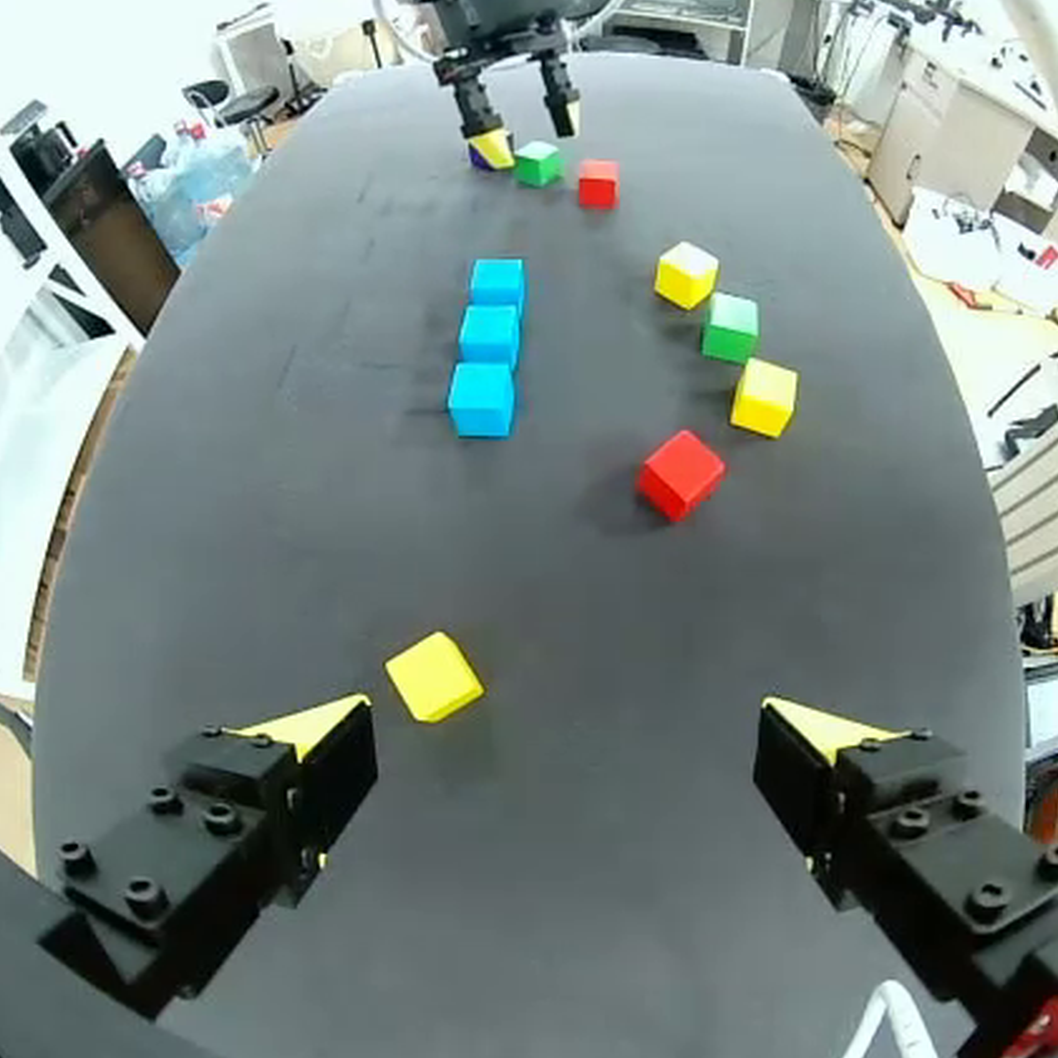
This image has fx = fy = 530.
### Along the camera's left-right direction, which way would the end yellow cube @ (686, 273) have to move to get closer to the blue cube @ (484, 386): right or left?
left

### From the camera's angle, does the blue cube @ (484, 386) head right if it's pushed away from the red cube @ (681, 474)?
no

